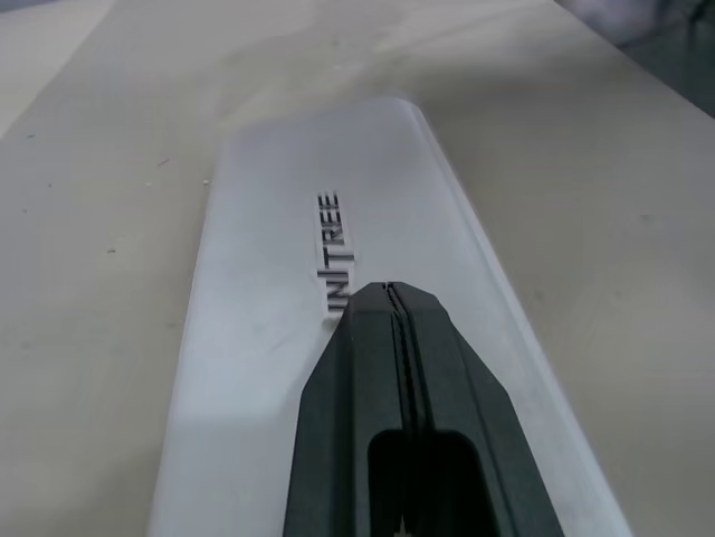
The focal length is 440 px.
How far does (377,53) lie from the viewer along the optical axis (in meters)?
0.293

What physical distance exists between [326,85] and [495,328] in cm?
22.3

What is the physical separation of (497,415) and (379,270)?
0.184 ft

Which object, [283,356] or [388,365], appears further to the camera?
[283,356]

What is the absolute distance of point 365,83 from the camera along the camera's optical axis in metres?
0.267

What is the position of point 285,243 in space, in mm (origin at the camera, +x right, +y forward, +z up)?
(-21, 127, 8)

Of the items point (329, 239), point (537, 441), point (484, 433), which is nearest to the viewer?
point (484, 433)

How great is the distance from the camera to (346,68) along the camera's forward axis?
0.285 meters

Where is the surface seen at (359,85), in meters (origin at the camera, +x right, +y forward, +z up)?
(0.002, 0.267, 0.113)

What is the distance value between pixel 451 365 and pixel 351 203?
78 mm

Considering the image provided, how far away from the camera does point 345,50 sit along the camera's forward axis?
0.991ft

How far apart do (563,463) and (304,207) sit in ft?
0.314

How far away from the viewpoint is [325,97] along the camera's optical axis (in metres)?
0.265

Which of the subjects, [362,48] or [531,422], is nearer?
[531,422]

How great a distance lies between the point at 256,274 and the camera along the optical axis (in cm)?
12.1

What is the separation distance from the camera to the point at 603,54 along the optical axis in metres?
0.249

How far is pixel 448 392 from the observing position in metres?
0.062

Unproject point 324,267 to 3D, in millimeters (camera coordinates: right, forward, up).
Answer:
(-8, 116, 1)

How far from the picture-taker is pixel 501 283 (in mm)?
114

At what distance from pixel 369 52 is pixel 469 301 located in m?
0.247

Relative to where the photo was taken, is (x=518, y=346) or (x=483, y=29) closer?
(x=518, y=346)

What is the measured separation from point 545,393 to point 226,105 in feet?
0.873

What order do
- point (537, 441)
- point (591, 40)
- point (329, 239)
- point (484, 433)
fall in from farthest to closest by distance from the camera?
point (591, 40)
point (329, 239)
point (537, 441)
point (484, 433)
